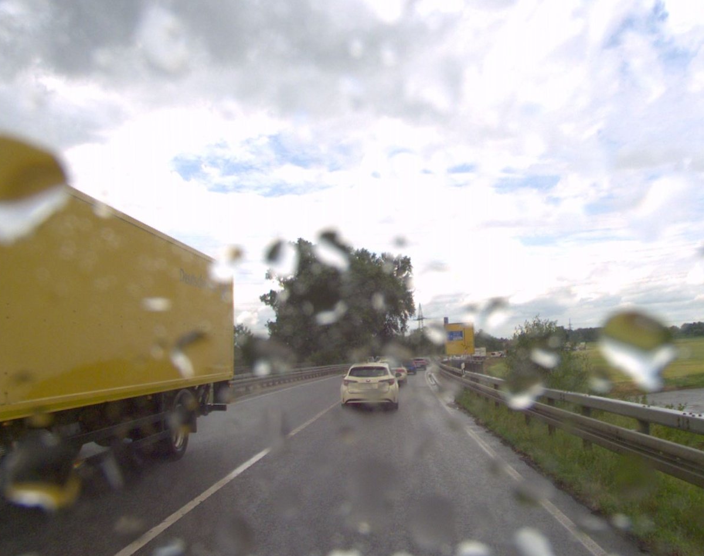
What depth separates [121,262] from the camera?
6.98 metres

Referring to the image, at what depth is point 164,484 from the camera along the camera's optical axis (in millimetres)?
6741

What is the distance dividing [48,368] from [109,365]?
0.96m

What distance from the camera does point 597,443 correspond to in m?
6.78

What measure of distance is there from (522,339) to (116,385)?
16.1 m

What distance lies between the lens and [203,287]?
9838 mm

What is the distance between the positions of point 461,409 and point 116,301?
1207cm

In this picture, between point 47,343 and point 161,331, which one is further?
point 161,331

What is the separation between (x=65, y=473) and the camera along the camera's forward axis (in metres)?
5.49

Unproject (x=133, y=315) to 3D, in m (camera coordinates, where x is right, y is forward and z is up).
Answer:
(-2.72, 7.21, -0.48)

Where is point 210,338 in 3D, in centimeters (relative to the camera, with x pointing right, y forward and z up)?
(-247, 1002, -109)

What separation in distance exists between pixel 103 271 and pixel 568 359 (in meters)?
17.3

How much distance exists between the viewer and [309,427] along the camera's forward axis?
12.7 metres

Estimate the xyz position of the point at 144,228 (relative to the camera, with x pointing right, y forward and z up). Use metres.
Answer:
(-2.68, 7.63, 0.61)

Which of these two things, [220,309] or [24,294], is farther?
[220,309]

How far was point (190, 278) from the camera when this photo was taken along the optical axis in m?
9.25

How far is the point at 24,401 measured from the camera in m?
5.29

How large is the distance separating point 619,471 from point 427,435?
4.99 m

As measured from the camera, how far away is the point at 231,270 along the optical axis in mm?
11607

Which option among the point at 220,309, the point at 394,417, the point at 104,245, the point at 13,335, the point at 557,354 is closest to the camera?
the point at 13,335

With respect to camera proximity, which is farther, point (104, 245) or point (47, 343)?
point (104, 245)

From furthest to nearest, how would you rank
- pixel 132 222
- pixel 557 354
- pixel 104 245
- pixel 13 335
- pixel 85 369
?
pixel 557 354, pixel 132 222, pixel 104 245, pixel 85 369, pixel 13 335

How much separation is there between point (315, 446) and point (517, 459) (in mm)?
3595
